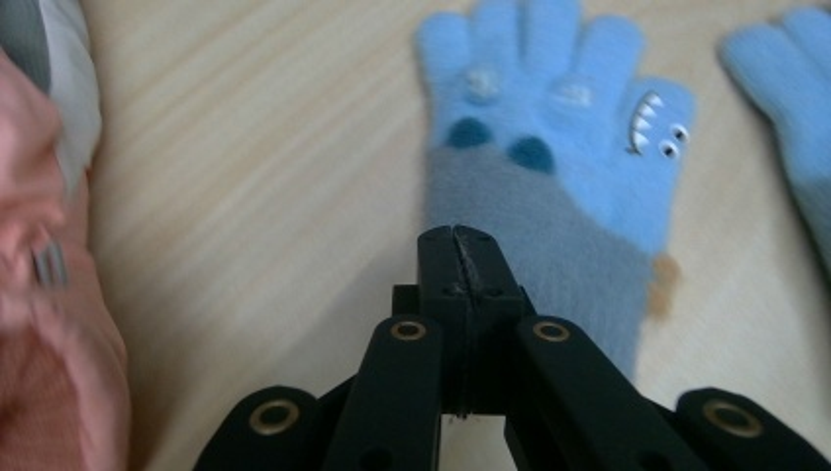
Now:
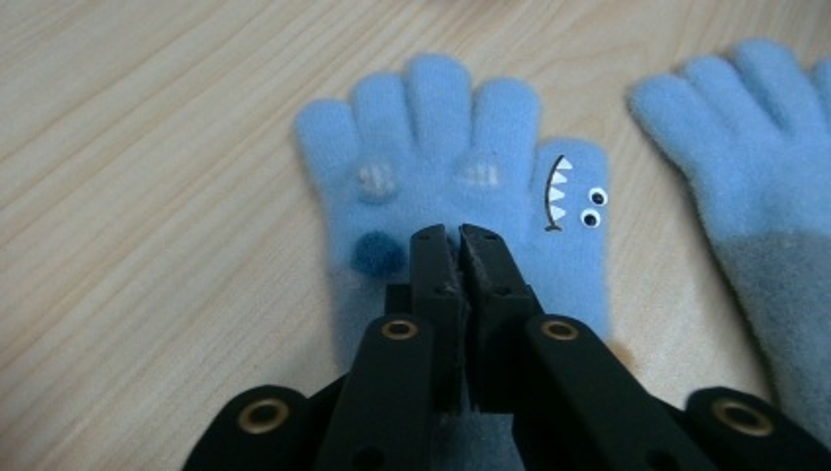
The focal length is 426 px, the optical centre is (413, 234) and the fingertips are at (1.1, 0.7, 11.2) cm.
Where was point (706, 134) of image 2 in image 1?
[798, 81]
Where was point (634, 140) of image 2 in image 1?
[721, 88]
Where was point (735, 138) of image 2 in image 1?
[828, 86]
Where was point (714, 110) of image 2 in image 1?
[809, 59]
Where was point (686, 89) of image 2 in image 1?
[782, 38]
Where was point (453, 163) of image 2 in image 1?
[552, 82]
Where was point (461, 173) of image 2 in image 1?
[557, 91]
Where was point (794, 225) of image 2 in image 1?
out of view
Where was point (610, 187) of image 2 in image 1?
[692, 127]
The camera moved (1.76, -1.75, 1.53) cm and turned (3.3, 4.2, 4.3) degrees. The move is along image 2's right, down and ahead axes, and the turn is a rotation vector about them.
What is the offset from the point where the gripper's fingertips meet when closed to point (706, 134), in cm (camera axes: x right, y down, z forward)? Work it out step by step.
Same point in image 1: (798, 81)
Lens distortion: small
Without the rotation = (798, 81) rotated by (-3.3, -4.2, -4.3) degrees = (728, 91)
Parallax in y = 91 - 134 = -43 px
Pixels from centre = 91 - 234 = -143 px
Depth = (focal length * move down - pixels from centre * move ahead) / parallax = (426 * (-1.75) - (-143) * 1.53) / (-43) = (-745.5 - (-218.79)) / (-43) = -526.71 / (-43) = 12.2 cm
Right of the camera = (x - centre x) * depth / focal length = (706 - 413) * 12.2 / 426 = 8.4 cm
Down from the camera = (y - centre y) * depth / focal length = (134 - 234) * 12.2 / 426 = -2.9 cm
Offset = (right, down, depth) - fingertips = (8.4, -2.9, 12.2) - (1.1, 0.7, 11.2) = (7.3, -3.6, 1.0) cm
Between the fingers? no
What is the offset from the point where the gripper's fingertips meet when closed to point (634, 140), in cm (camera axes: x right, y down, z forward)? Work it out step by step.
Same point in image 1: (721, 88)
Lens distortion: small
Without the rotation = (721, 88) rotated by (-3.3, -4.2, -4.3) degrees = (661, 101)
Parallax in y = 101 - 140 = -39 px
Pixels from centre = 101 - 234 = -133 px
Depth = (focal length * move down - pixels from centre * move ahead) / parallax = (426 * (-1.75) - (-133) * 1.53) / (-39) = (-745.5 - (-203.49)) / (-39) = -542.01 / (-39) = 13.9 cm
Right of the camera = (x - centre x) * depth / focal length = (634 - 413) * 13.9 / 426 = 7.2 cm
Down from the camera = (y - centre y) * depth / focal length = (140 - 234) * 13.9 / 426 = -3.1 cm
Offset = (right, down, depth) - fingertips = (7.2, -3.1, 13.9) - (1.1, 0.7, 11.2) = (6.1, -3.8, 2.7) cm
Between the fingers? no
